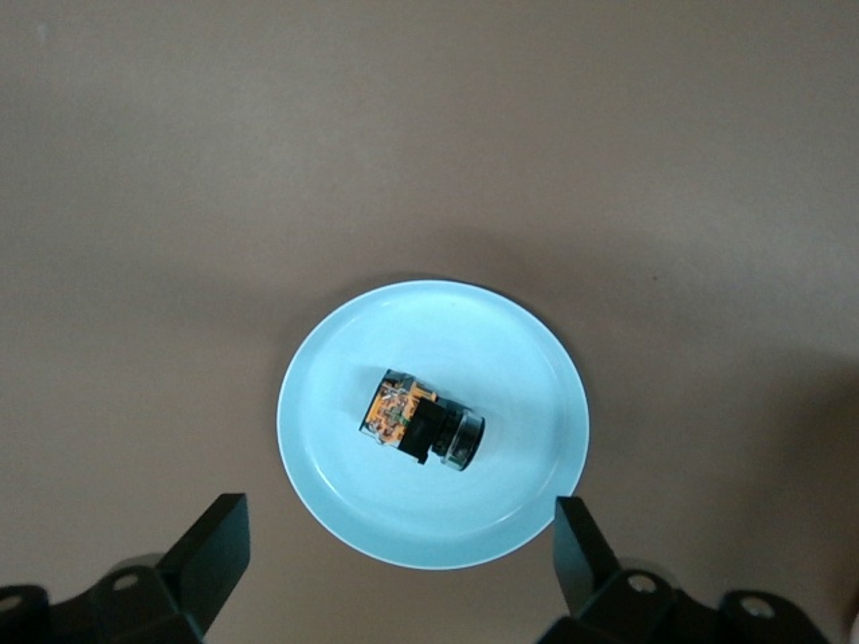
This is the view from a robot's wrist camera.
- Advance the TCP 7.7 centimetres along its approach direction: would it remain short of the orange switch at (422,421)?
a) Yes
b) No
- a
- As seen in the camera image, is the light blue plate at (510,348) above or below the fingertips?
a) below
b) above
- b
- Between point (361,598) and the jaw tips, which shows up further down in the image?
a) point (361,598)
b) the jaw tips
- a
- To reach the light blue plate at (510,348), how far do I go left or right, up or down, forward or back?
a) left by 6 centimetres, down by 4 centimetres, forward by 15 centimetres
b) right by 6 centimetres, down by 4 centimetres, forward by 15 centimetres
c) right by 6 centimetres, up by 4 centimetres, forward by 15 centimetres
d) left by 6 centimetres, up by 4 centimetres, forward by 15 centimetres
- c
